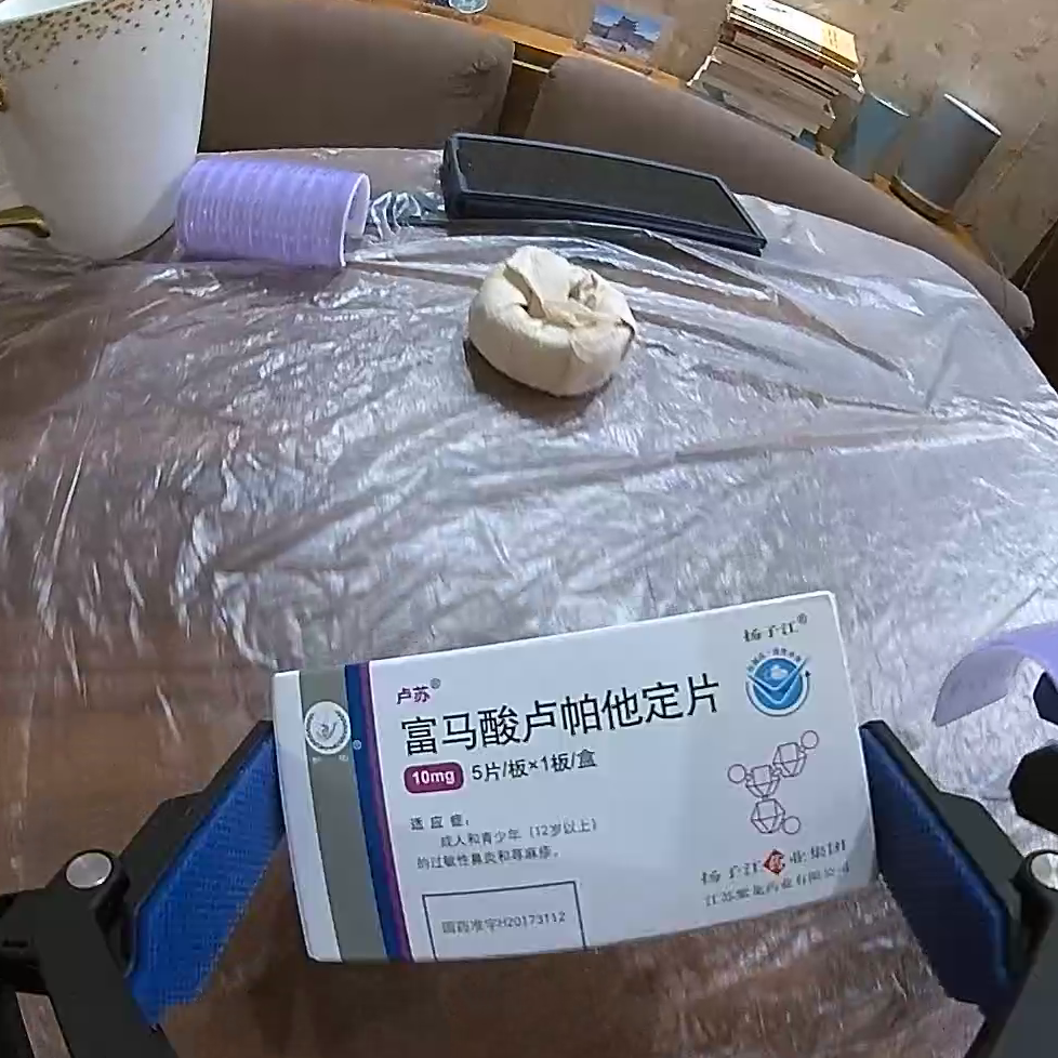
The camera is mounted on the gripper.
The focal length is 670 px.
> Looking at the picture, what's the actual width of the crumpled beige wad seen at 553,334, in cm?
5 cm
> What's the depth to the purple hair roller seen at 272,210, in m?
0.20 m
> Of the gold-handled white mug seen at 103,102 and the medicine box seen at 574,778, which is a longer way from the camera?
the gold-handled white mug
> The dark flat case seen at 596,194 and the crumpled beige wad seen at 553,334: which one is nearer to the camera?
the crumpled beige wad
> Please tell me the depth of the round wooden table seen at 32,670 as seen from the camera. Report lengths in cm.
13 cm
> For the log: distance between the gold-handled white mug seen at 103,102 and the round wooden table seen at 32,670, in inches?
7 in
